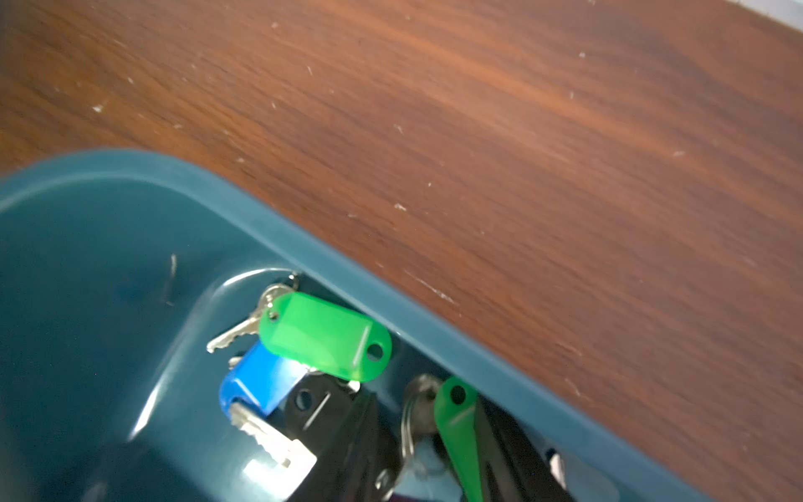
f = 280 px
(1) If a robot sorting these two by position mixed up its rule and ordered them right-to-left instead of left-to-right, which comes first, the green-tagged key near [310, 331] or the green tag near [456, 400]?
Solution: the green tag
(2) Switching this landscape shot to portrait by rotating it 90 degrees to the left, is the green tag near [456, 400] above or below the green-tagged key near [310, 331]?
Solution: above
